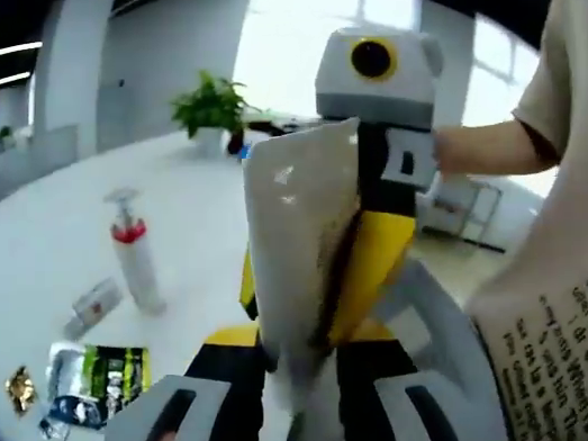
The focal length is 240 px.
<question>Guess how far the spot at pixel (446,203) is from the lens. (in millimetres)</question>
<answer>2040 mm</answer>
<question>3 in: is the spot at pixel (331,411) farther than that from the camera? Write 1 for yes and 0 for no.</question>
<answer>1</answer>
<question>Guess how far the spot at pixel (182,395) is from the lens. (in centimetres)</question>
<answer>5 cm</answer>
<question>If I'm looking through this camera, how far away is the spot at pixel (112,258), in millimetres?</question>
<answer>335 mm</answer>
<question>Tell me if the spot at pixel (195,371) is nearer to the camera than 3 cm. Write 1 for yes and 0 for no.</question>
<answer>0</answer>
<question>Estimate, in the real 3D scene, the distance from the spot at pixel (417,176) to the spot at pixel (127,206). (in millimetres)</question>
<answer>257 mm</answer>
